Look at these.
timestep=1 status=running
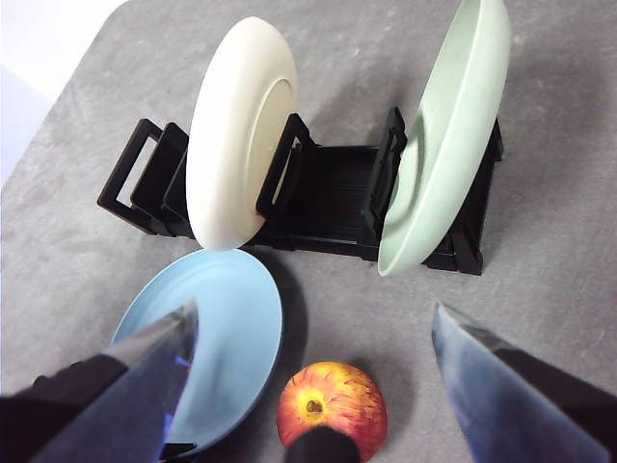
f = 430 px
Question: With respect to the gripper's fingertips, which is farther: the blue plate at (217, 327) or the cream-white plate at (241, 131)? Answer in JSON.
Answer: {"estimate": "blue plate"}

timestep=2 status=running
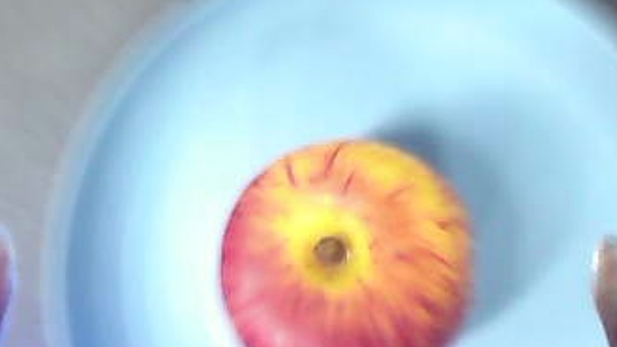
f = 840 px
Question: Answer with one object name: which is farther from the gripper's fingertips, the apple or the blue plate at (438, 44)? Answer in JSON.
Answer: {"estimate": "blue plate"}

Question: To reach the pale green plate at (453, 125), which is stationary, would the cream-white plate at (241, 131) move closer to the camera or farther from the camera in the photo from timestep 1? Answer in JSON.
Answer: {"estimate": "closer"}

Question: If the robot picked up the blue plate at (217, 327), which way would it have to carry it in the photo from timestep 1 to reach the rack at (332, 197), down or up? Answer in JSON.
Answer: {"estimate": "up"}

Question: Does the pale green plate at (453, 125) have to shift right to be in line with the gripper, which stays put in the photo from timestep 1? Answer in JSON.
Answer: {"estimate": false}

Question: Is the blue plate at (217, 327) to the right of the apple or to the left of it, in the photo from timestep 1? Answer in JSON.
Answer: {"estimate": "left"}

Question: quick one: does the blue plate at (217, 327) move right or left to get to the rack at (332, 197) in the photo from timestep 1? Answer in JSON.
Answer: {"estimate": "right"}

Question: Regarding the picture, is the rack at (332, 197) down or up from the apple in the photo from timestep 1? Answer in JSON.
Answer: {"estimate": "up"}

